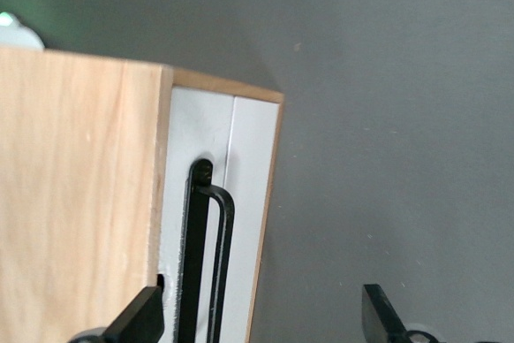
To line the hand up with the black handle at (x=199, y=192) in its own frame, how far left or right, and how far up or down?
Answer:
You'd move 5.8 centimetres to the left and 4.2 centimetres up.
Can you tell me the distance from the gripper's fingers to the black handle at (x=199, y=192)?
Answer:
13.3 centimetres, roughly.
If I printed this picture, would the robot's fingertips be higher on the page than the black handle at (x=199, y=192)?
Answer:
No.
